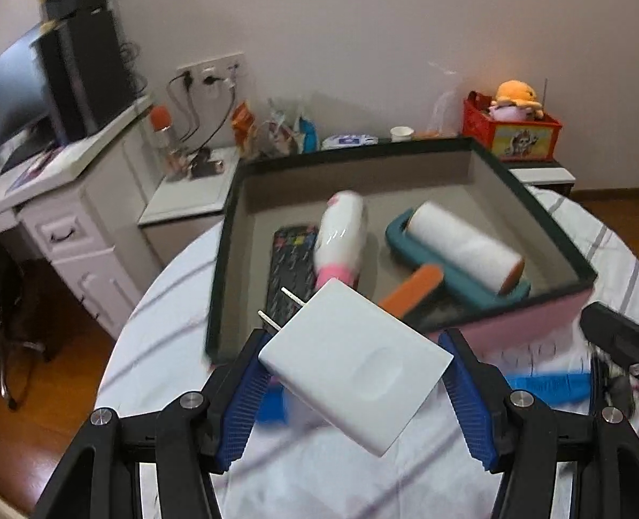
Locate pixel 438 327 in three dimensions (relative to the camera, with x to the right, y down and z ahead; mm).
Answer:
(70, 41, 183)

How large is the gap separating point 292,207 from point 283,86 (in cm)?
82.9

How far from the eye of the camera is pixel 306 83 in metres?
0.997

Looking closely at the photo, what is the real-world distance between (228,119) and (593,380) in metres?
1.191

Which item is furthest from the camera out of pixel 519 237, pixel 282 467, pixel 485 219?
pixel 485 219

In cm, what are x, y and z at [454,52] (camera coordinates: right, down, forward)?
(44.6, -70.8, 89.3)

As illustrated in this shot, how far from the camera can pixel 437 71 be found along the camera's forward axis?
2.956 feet

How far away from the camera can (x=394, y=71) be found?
3.152ft

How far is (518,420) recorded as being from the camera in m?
0.063

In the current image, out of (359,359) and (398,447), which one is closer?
(359,359)

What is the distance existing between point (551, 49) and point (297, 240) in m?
1.281

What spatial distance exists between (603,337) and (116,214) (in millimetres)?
993

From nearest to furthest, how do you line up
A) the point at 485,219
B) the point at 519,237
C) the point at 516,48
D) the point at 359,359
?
the point at 359,359 → the point at 519,237 → the point at 485,219 → the point at 516,48

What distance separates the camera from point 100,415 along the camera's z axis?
0.221 feet

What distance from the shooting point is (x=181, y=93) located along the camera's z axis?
975 millimetres

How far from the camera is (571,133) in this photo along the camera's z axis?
1.062 metres

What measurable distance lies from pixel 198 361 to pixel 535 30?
136.7 cm

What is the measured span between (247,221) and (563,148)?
146.7cm

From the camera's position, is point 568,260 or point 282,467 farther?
point 568,260

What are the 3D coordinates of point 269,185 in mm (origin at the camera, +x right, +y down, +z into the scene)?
(-56, -81, 357)

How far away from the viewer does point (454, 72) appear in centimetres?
87.7

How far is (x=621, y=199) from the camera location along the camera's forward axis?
52.18 inches

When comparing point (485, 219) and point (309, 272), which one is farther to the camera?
point (485, 219)
